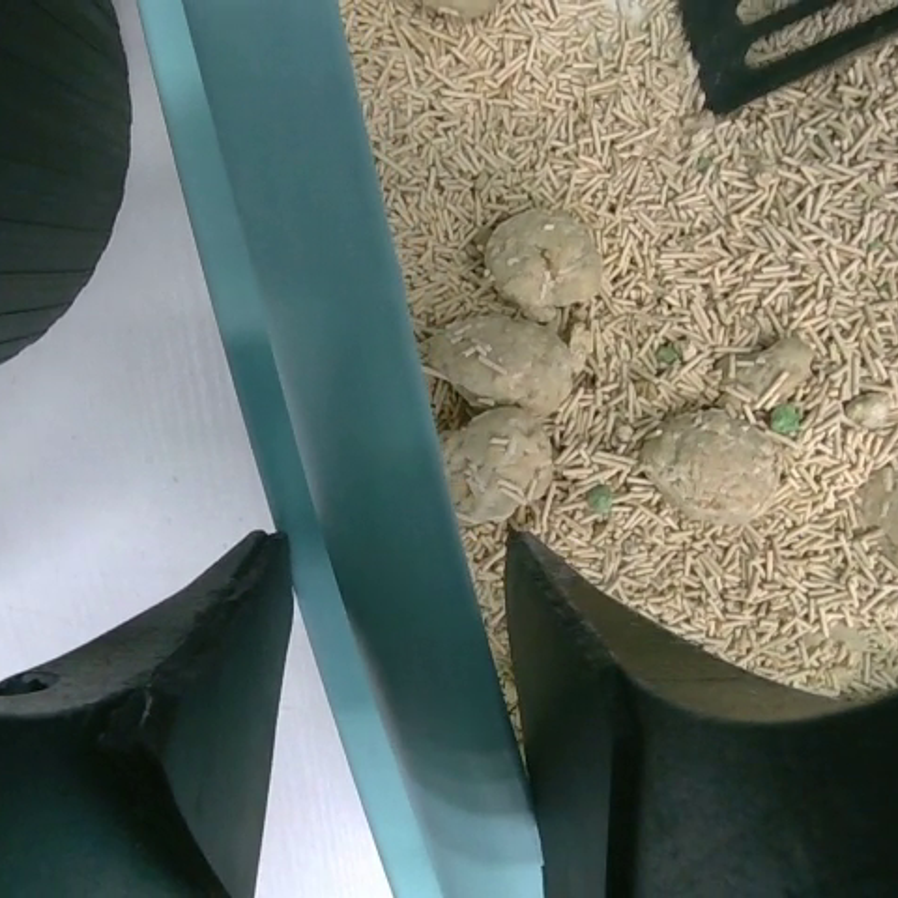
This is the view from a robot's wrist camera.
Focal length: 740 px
The black slotted scoop at x=721, y=38 is positioned to the gripper's right.
In the gripper's forward direction, the gap from the tips to the black slotted scoop at x=721, y=38 measures 13.3 cm.
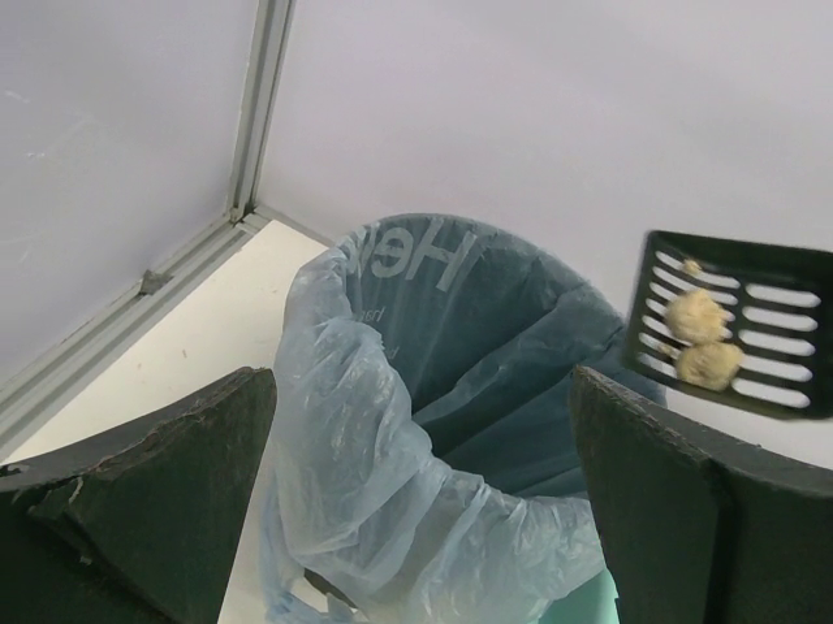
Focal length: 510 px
The black slotted scoop at x=773, y=289 is positioned to the gripper's right.
In the gripper's forward direction, the gap from the tips to the black slotted scoop at x=773, y=289 measures 12.3 cm.
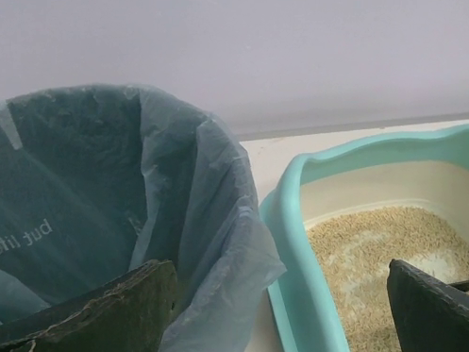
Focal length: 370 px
The bluish bag liner at x=102, y=179 is positioned to the gripper's left.
In the gripper's forward direction, the gap from the tips to the bluish bag liner at x=102, y=179 measures 16.5 cm.
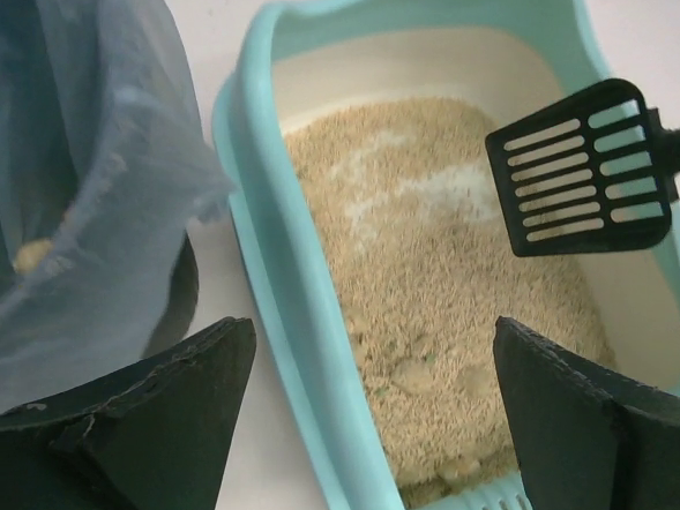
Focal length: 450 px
The black slotted scoop at x=585, y=167 is positioned to the gripper's right.
In the gripper's forward direction, the gap from the tips to the black slotted scoop at x=585, y=167 measures 15.4 cm.
